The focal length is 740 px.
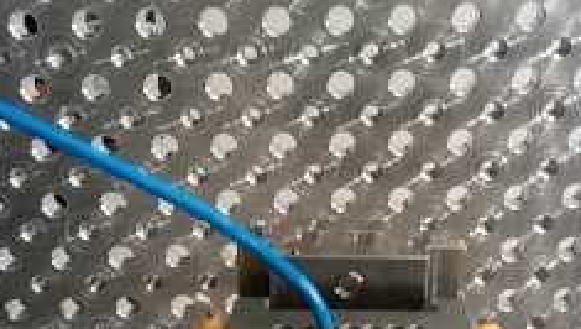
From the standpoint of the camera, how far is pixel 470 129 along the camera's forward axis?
0.248 meters

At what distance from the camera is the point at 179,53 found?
24.7cm

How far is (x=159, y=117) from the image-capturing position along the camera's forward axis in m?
0.253

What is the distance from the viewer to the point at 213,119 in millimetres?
252

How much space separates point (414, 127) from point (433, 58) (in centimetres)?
2.3

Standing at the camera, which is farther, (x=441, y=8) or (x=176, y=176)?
(x=176, y=176)

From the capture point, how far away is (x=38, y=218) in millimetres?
266

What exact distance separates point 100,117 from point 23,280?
0.069 metres

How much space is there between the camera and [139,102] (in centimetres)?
25.2

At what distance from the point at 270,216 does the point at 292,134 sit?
3.0 cm

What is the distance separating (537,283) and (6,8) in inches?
7.88

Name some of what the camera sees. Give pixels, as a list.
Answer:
- blue cable (65, 142)

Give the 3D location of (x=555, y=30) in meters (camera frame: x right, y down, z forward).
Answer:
(0.084, -0.042, 0.237)

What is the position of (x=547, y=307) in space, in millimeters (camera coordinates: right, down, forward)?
(94, 52, 264)

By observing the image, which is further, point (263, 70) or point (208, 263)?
point (208, 263)

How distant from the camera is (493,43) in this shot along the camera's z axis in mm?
239

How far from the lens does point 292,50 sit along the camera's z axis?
244mm
